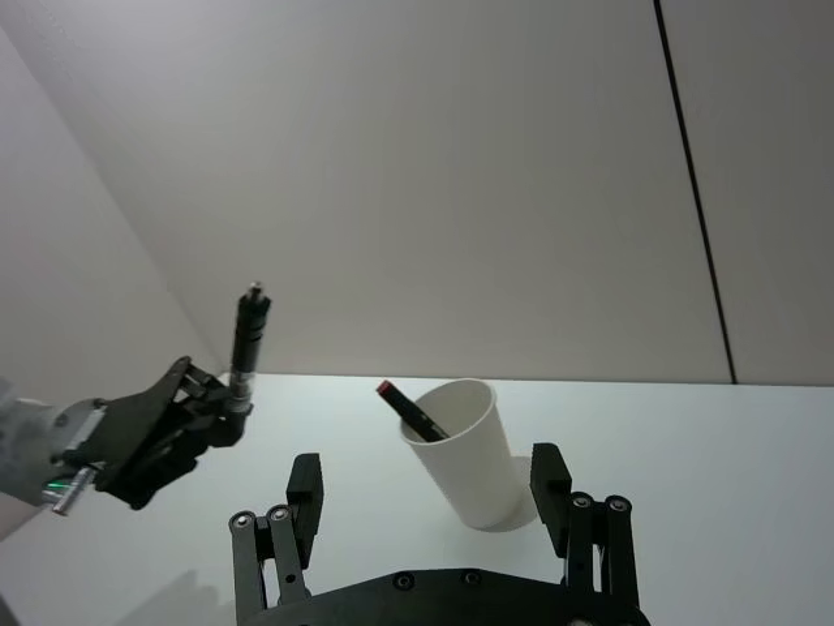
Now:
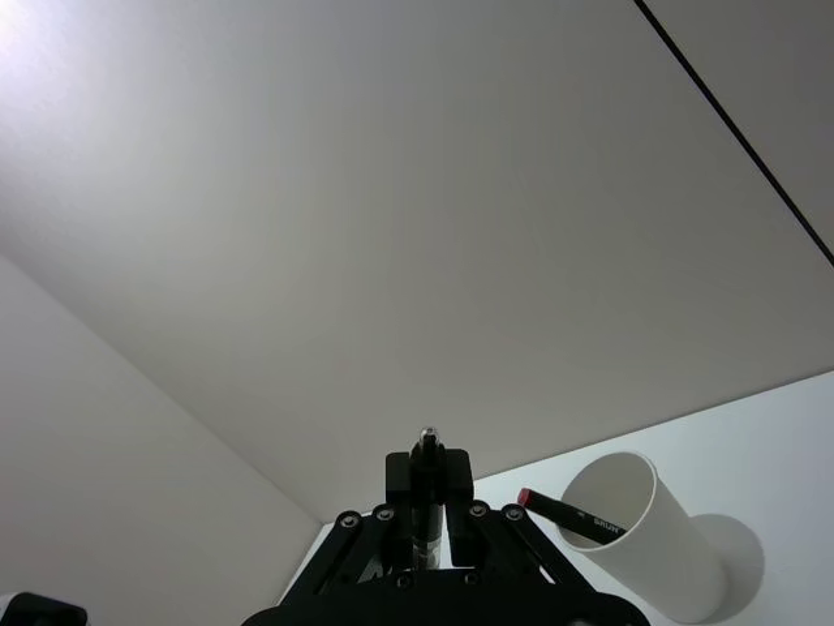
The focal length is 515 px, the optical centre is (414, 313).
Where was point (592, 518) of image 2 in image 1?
[431, 423]
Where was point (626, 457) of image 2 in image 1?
[476, 384]
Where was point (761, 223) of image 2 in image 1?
[672, 232]
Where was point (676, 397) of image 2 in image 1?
[554, 359]
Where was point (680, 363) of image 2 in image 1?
[567, 331]
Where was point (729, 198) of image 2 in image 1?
[655, 200]
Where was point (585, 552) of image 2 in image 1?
[412, 444]
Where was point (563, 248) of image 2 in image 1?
[506, 192]
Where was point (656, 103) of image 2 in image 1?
[627, 87]
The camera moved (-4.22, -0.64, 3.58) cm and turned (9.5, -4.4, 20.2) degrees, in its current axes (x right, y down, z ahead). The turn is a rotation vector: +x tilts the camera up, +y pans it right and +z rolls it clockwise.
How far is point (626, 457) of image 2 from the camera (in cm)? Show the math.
Match in image 1: (476, 384)
Lens distortion: small
Corrected for the turn = (476, 384) rotated by (-9.5, 4.4, -20.2) degrees = (556, 439)
Disparity in x = 556 − 626 = -70 px
Pixels from centre = 556 − 414 = 142 px
Depth = (focal length × move right − pixels from centre × move ahead) / disparity = (515 × (-4.22) − 142 × 3.58) / (-70) = (-2173.3 − 508.36) / (-70) = -2681.66 / (-70) = 38.3 cm
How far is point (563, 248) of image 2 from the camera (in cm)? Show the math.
Match in image 1: (506, 192)
Lens distortion: small
Corrected for the turn = (506, 192) rotated by (-9.5, 4.4, -20.2) degrees = (511, 246)
Disparity in x = 511 − 563 = -52 px
Pixels from centre = 511 − 414 = 97 px
Depth = (focal length × move right − pixels from centre × move ahead) / disparity = (515 × (-4.22) − 97 × 3.58) / (-52) = (-2173.3 − 347.26) / (-52) = -2520.56 / (-52) = 48.5 cm
